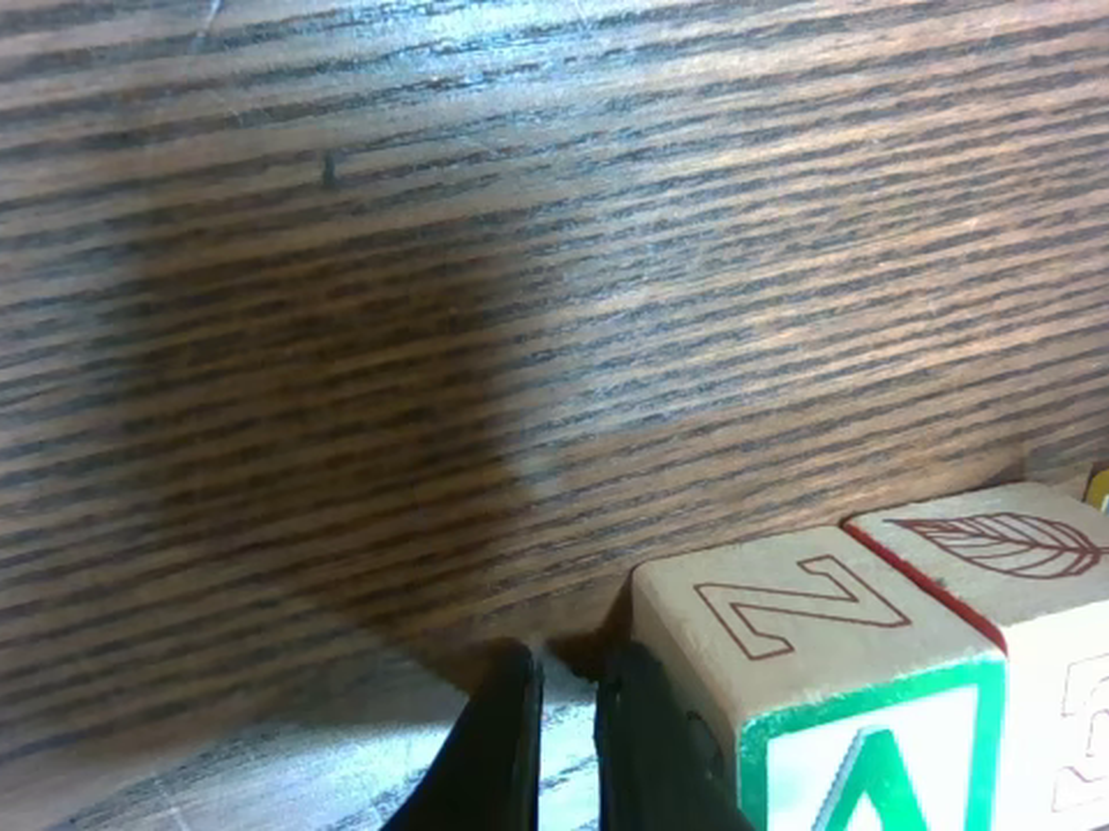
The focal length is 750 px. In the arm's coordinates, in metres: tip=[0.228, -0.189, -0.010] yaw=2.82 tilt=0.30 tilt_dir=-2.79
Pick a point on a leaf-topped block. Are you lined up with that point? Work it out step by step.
Leaf-topped block: pixel (1107, 610)
Where the gripper would land: (549, 672)
Gap right in the image ≈ 0.052 m
Gap up in the image ≈ 0.018 m
Image right, in the arm's axes = (cos(yaw), sin(yaw)) = (cos(2.82), sin(2.82)) = (-0.949, 0.316)
Image up, in the arm's axes = (-sin(yaw), cos(yaw)) = (-0.316, -0.949)
Move = gap right · image right + gap up · image up = 0.052 · (-0.949, 0.316) + 0.018 · (-0.316, -0.949) = (-0.055, -0.001) m
Goal = tip + move = (0.228, -0.189) + (-0.055, -0.001) = (0.173, -0.190) m
Length of the move = √((-0.055)² + (-0.001)²) = 0.055 m
Lined up (within 0.02 m)? 0.055 ≥ 0.02, so no
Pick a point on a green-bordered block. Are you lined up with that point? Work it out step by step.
Green-bordered block: pixel (837, 677)
Where the gripper would land: (549, 672)
Gap right in the image ≈ 0.022 m
Gap up in the image ≈ 0.015 m
Image right, in the arm's axes = (cos(yaw), sin(yaw)) = (cos(2.82), sin(2.82)) = (-0.949, 0.316)
Image up, in the arm's axes = (-sin(yaw), cos(yaw)) = (-0.316, -0.949)
Move = gap right · image right + gap up · image up = 0.022 · (-0.949, 0.316) + 0.015 · (-0.316, -0.949) = (-0.026, -0.007) m
Goal = tip + move = (0.228, -0.189) + (-0.026, -0.007) = (0.202, -0.196) m
Length of the move = √((-0.026)² + (-0.007)²) = 0.027 m
Lined up (within 0.02 m)? 0.027 ≥ 0.02, so no
